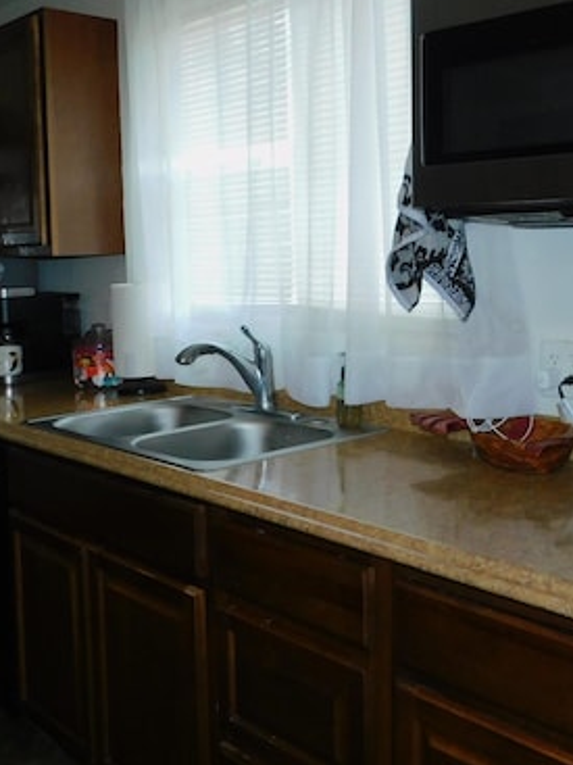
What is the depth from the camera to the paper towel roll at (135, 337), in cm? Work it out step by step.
Edge pixels: (127, 282), (136, 379)
True size parallel to the image plane ≈ 30.8 cm
Size in pixels = √((136 − 127)² + (379 − 282)²) = 97 px
Focal length ≈ 840 px
Distance = focal length × true size ÷ size in pixels = 840 × 30.8 ÷ 97 = 266.7 cm
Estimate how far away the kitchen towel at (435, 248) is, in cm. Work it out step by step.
Edge pixels: (409, 155), (389, 290)
True size parallel to the image plane ≈ 27.4 cm
Size in pixels = √((409 − 389)² + (290 − 155)²) = 136 px
Distance = focal length × true size ÷ size in pixels = 840 × 27.4 ÷ 136 = 169.2 cm
